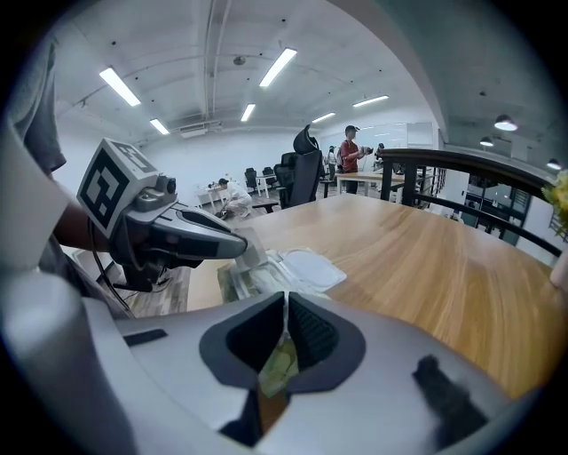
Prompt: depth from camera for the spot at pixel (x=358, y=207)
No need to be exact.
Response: Relative to the camera, the spot at pixel (x=358, y=207) sits at a depth of 52 centimeters.

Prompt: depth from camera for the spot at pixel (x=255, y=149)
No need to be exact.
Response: Relative to the camera, the spot at pixel (x=255, y=149) sits at a depth of 506 centimeters.

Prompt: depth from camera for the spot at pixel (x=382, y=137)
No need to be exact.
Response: Relative to the camera, the spot at pixel (x=382, y=137) sits at a depth of 366 centimeters.

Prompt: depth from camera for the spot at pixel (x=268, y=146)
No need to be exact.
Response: Relative to the camera, the spot at pixel (x=268, y=146) sits at a depth of 522 centimeters.

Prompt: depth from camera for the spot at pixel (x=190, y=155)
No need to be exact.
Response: Relative to the camera, the spot at pixel (x=190, y=155) sits at a depth of 409 centimeters.

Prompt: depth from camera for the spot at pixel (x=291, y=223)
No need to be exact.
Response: Relative to the camera, the spot at pixel (x=291, y=223) sits at a depth of 45 centimeters.

